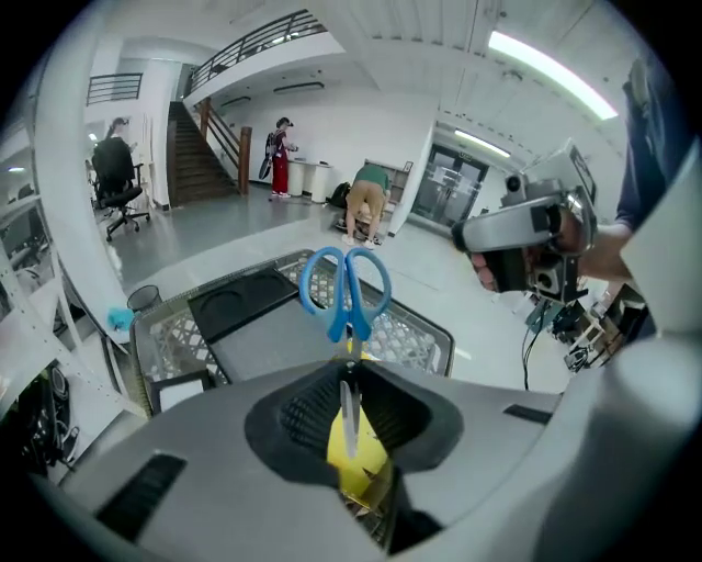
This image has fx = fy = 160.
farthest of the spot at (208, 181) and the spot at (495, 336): The spot at (208, 181)
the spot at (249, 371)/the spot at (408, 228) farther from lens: The spot at (408, 228)
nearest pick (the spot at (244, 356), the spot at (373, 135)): The spot at (244, 356)
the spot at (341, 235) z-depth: 2.69 m
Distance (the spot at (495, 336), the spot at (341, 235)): 2.63 m
